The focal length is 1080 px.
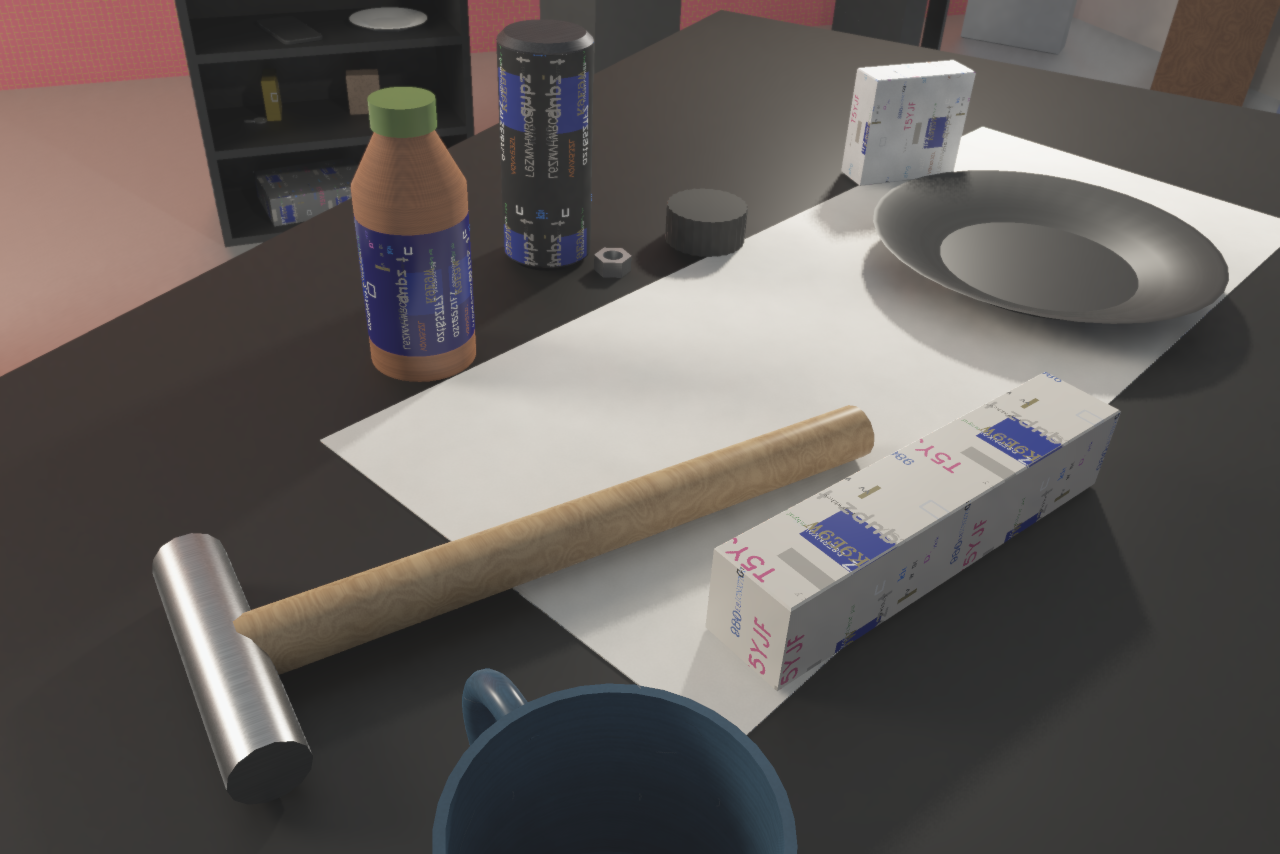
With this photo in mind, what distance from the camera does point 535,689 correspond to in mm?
388

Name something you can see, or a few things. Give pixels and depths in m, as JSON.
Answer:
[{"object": "nut", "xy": [612, 262], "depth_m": 0.638}, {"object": "box", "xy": [902, 526], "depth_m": 0.404}]

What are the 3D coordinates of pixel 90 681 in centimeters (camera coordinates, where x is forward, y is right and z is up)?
(38.3, -19.5, -9.0)

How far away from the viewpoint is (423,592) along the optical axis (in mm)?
396

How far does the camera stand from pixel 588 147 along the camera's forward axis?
61.6 cm

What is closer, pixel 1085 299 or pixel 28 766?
pixel 28 766

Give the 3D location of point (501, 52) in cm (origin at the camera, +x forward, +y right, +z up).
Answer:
(58.0, -7.4, 20.1)

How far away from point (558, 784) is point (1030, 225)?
1.805 ft

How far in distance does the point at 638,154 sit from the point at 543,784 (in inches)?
22.97

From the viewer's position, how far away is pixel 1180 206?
763 millimetres

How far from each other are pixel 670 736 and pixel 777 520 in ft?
0.414

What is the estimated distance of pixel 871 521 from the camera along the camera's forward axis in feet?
1.330

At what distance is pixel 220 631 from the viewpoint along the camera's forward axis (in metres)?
0.368

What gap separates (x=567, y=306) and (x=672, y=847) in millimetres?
353

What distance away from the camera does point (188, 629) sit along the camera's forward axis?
14.67 inches

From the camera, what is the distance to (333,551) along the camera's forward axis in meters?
0.442

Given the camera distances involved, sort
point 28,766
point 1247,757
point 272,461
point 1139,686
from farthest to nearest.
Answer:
1. point 272,461
2. point 1139,686
3. point 1247,757
4. point 28,766

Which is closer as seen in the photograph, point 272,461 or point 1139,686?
point 1139,686
